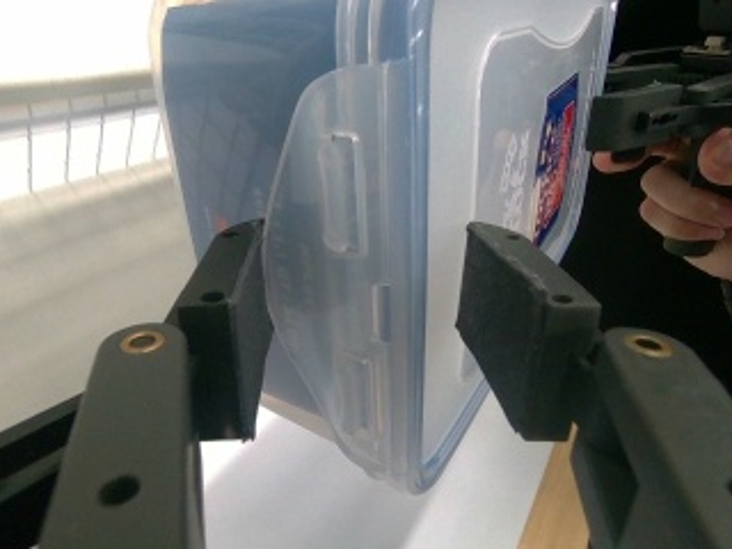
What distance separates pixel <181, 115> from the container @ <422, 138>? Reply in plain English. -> Straight line: 7.9 cm.
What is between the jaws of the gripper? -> A plastic container with a clear lid
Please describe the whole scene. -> Two dark gripper jaws are on either side of a see-through plastic container with a clip-on lid and a red and blue label. A hand holding a black device is visible at the right against a dark background. Bright light comes in from the left, and there is a white surface below.
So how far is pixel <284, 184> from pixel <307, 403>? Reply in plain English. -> Just about 7.9 cm.
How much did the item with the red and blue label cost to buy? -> Can't tell from the photo
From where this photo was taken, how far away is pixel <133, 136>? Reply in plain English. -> Its depth is about 41.6 cm.
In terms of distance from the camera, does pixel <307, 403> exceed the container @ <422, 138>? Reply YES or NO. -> YES
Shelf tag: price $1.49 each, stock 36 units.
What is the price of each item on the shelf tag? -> $1.49
